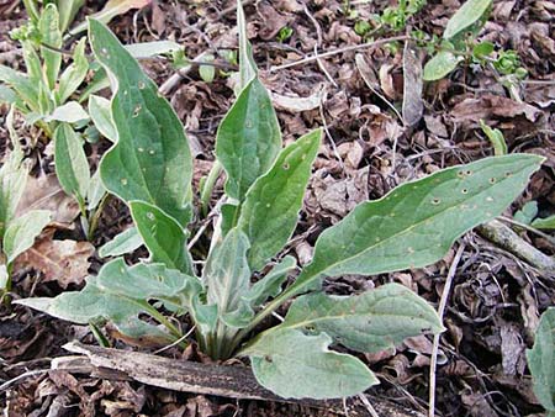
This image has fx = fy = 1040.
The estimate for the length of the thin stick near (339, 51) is 9.9 centimetres.
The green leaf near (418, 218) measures 4.1 centimetres across.
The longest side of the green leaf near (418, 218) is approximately 14.3 centimetres.
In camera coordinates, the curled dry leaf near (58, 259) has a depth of 63.3 centimetres.
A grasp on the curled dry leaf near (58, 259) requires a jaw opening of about 4.4 centimetres.
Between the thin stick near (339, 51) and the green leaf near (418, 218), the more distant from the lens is the thin stick.
